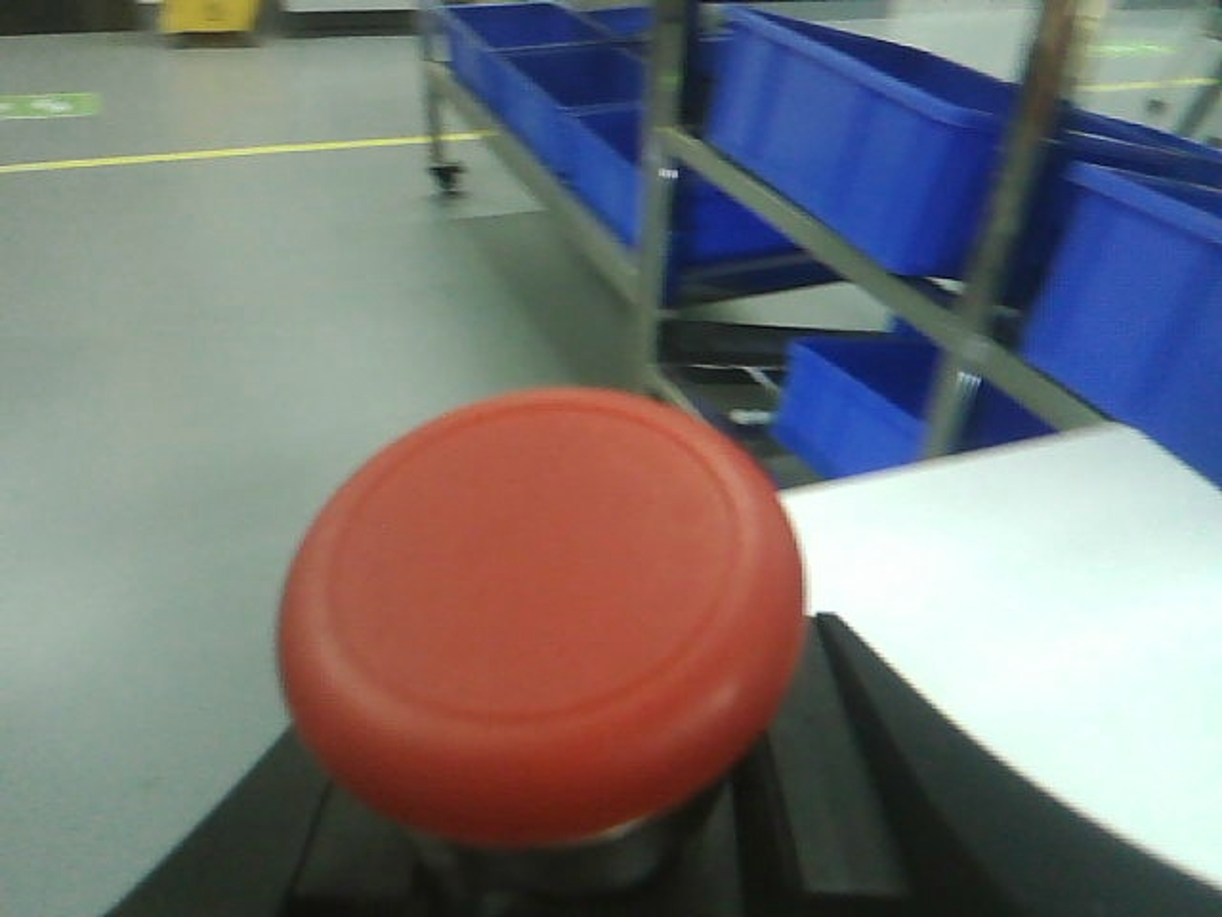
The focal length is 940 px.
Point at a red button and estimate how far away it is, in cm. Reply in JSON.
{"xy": [541, 616], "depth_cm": 7.2}
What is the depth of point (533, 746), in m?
0.065
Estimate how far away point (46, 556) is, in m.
1.542
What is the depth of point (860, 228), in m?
1.032
